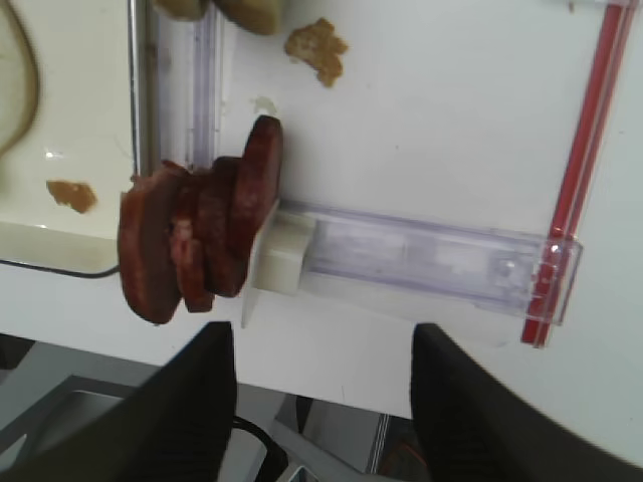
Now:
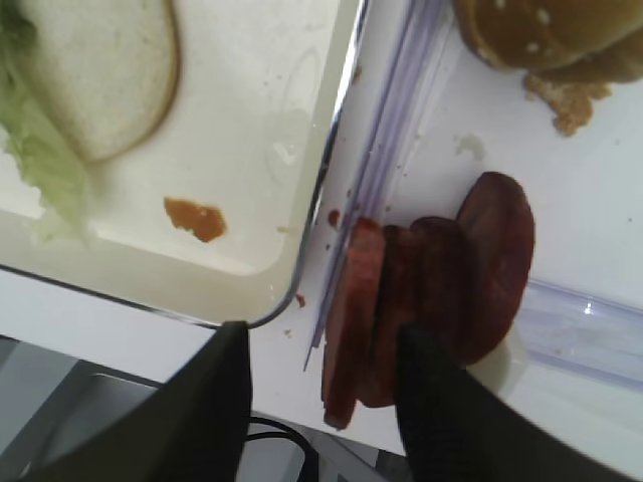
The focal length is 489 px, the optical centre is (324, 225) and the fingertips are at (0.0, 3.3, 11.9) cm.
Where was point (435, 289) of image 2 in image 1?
[206, 199]
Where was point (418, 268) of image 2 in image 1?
[199, 188]
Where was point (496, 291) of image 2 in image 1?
[243, 192]
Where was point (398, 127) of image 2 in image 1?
[205, 98]
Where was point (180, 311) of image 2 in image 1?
[58, 267]
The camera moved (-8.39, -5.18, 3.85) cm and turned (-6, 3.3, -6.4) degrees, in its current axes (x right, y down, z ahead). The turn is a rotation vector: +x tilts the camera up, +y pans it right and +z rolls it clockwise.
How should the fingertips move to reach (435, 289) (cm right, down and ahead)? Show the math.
Same point in image 1: (206, 199)
Lens distortion: small
Without the rotation = (206, 199) rotated by (6, -3.3, 6.4) degrees = (181, 131)
Shift in x = 181 − 435 = -254 px
Pixels from centre = 181 − 324 = -143 px
Depth = (focal length × move right − pixels from centre × move ahead) / shift = (489 × (-8.39) − (-143) × 3.85) / (-254) = (-4102.71 − (-550.55)) / (-254) = -3552.16 / (-254) = 14.0 cm
Right of the camera = (x − centre x) × depth / focal length = (435 − 324) × 14.0 / 489 = 3.2 cm
Down from the camera = (y − centre y) × depth / focal length = (289 − 225) × 14.0 / 489 = 1.8 cm
Offset = (right, down, depth) − fingertips = (3.2, 1.8, 14.0) − (0.0, 3.3, 11.9) = (3.2, -1.5, 2.1) cm
Between the fingers? no
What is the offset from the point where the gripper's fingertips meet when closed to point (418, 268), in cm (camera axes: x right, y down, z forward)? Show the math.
Same point in image 1: (199, 188)
Lens distortion: small
Without the rotation = (199, 188) rotated by (6, -3.3, 6.4) degrees = (174, 119)
Shift in x = 174 − 418 = -244 px
Pixels from centre = 174 − 324 = -150 px
Depth = (focal length × move right − pixels from centre × move ahead) / shift = (489 × (-8.39) − (-150) × 3.85) / (-244) = (-4102.71 − (-577.5)) / (-244) = -3525.21 / (-244) = 14.4 cm
Right of the camera = (x − centre x) × depth / focal length = (418 − 324) × 14.4 / 489 = 2.8 cm
Down from the camera = (y − centre y) × depth / focal length = (268 − 225) × 14.4 / 489 = 1.3 cm
Offset = (right, down, depth) − fingertips = (2.8, 1.3, 14.4) − (0.0, 3.3, 11.9) = (2.8, -2.0, 2.5) cm
Between the fingers? no
